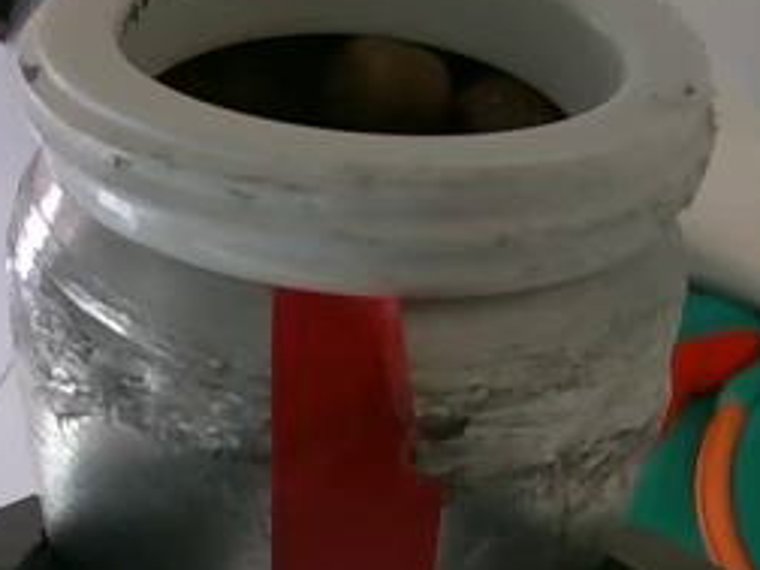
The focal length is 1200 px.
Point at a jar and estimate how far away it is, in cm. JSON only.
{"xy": [348, 372], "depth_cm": 6.4}
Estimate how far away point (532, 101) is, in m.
0.079
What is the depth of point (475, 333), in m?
0.064
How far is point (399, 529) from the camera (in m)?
0.070
